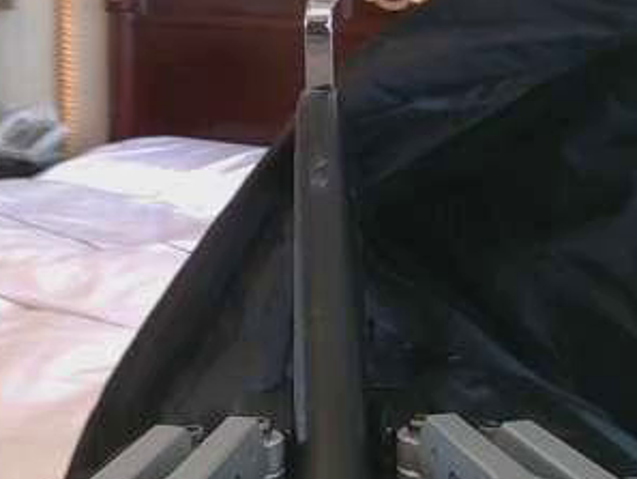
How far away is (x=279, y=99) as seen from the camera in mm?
2120

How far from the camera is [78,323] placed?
1.058 m

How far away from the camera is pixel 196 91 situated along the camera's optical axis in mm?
2218

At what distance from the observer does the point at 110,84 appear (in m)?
2.321

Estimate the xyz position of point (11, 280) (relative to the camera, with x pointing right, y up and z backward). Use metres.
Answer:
(-0.439, -0.059, -1.193)

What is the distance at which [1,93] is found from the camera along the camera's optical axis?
8.674 feet

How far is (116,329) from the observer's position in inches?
41.02

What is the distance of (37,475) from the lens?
0.725 m

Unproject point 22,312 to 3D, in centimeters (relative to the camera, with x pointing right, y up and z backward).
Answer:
(-39.4, -9.7, -111.3)

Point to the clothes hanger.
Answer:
(320, 78)

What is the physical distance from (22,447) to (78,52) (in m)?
1.886

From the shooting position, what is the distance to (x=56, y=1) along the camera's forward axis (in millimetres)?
2449

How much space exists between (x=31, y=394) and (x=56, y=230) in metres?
0.526
